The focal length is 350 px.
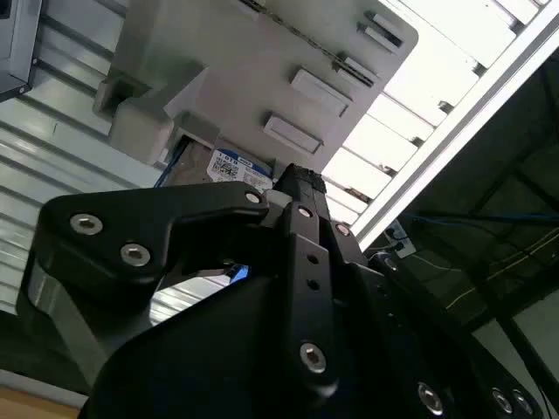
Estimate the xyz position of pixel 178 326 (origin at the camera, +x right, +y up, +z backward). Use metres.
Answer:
(-0.019, -0.023, -0.066)

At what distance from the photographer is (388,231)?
1385mm

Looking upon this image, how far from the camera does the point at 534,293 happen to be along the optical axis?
1.391m

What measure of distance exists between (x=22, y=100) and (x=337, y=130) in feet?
0.995

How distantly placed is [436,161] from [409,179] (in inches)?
1.26

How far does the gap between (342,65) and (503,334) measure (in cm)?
164.4

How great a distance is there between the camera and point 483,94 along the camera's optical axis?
0.317m

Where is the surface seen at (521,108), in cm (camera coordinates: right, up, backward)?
(79.8, 32.6, -112.5)

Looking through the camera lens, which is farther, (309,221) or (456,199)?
(456,199)

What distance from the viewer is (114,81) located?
0.287 metres

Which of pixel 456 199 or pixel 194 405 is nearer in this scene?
pixel 194 405

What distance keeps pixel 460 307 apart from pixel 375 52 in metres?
1.663

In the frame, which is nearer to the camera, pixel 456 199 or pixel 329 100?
pixel 329 100

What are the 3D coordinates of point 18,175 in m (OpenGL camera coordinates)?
(-0.281, 0.035, -0.372)

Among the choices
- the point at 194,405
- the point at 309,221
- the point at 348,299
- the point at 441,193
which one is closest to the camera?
the point at 194,405

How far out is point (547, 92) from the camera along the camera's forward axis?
108.6 cm

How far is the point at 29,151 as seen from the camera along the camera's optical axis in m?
0.356

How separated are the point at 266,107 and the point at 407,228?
1202mm

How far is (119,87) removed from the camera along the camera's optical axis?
29.8 cm

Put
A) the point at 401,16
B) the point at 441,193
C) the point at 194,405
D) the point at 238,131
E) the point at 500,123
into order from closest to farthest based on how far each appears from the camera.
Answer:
the point at 194,405, the point at 401,16, the point at 238,131, the point at 500,123, the point at 441,193

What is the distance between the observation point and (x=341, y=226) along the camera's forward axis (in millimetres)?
132

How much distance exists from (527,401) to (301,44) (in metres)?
0.279

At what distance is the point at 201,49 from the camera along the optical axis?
293 mm
